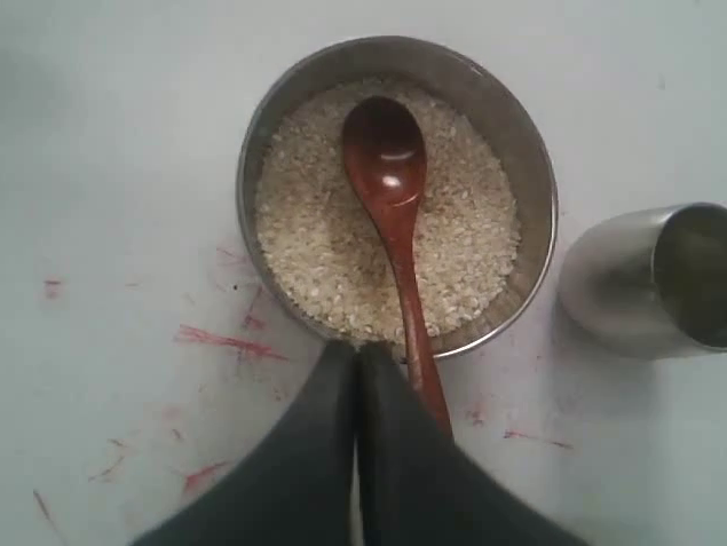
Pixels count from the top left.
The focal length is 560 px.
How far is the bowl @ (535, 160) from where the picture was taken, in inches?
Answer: Approximately 9.6 inches.
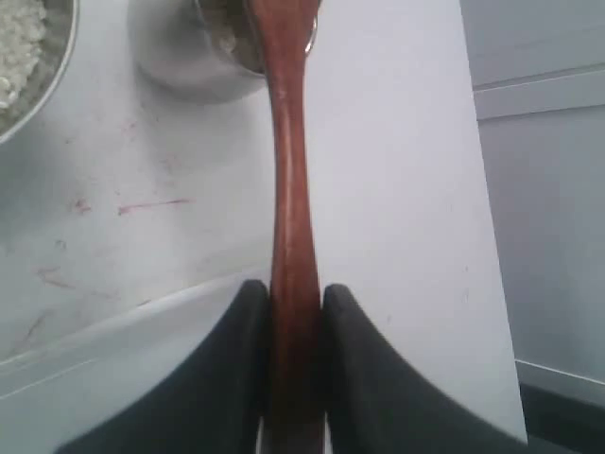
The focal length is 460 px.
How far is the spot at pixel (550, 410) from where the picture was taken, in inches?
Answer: Approximately 39.4 inches.
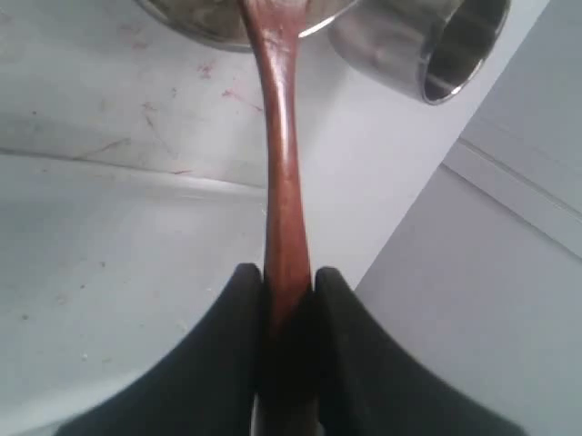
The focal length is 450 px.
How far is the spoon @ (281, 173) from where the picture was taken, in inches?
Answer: Approximately 4.2 inches.
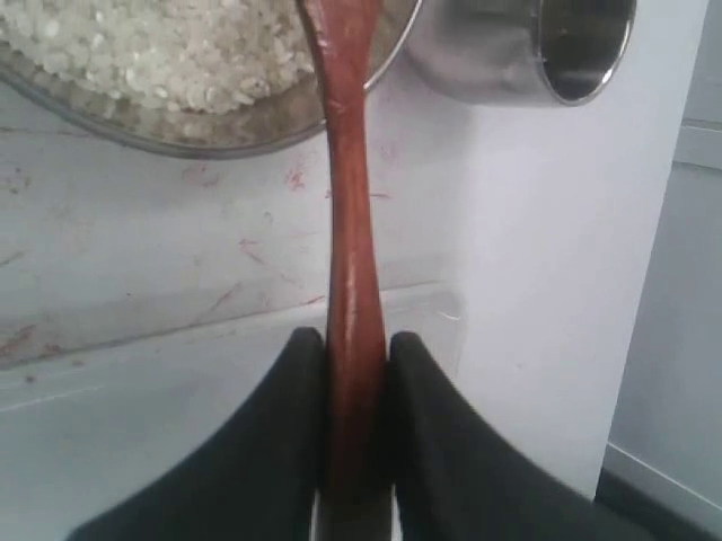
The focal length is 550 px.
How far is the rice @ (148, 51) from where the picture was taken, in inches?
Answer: Approximately 5.5 inches.
